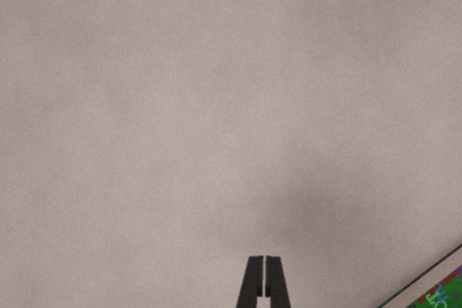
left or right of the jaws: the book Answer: For alignment with the book, the direction of travel is right.
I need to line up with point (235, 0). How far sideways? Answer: With respect to the gripper tips, the lateral displacement of point (235, 0) is 2.4 centimeters left.
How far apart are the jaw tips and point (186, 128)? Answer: From the fingertips, the distance to point (186, 128) comes to 11.8 centimeters.
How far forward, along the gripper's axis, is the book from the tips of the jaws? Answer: Counting only the direction the gripper points, the book is ahead of the jaw tips by 2.3 centimeters.
